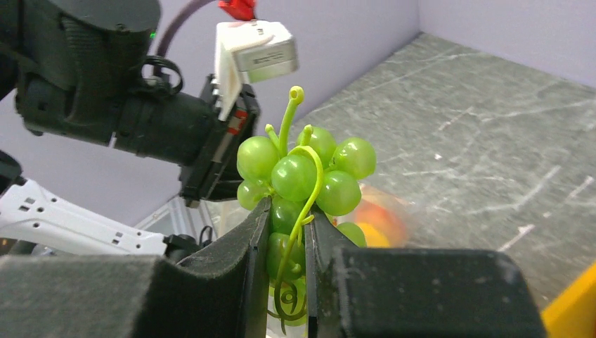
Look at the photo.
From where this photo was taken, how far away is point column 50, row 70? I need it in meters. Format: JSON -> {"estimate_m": 0.174}
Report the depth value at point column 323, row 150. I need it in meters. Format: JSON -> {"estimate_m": 0.129}
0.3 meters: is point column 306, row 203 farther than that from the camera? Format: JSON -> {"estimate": false}
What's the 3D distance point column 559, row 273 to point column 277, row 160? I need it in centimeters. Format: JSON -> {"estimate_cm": 43.4}
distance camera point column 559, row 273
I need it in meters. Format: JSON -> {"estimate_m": 0.378}
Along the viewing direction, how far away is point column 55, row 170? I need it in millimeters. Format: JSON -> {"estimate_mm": 605}
